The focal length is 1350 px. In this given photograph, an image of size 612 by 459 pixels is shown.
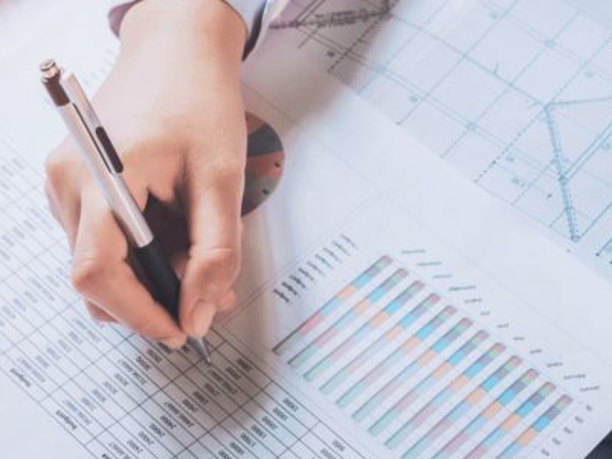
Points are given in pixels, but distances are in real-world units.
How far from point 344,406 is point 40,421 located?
0.13m

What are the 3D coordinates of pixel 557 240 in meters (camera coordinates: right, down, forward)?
(0.11, 0.00, 0.59)

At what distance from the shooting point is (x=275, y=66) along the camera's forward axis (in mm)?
670

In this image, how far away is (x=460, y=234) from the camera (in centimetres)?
59

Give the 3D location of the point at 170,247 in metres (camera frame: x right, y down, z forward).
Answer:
(-0.06, 0.01, 0.61)

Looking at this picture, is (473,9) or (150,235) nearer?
(150,235)

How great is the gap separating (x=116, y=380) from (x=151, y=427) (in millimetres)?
30

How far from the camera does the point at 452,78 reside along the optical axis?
2.13 ft

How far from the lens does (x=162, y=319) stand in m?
0.56

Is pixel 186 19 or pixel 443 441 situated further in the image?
pixel 186 19

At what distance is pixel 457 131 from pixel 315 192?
0.07 m

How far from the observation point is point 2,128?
667 mm

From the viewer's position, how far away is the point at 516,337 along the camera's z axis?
56 centimetres

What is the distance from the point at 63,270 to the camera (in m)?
0.62

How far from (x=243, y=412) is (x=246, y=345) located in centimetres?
3

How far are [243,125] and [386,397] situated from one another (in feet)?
0.49

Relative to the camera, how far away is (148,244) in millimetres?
544

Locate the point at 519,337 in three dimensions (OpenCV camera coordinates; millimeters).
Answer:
(90, 45, 558)

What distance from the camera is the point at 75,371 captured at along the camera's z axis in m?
0.59

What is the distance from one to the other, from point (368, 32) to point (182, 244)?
5.8 inches
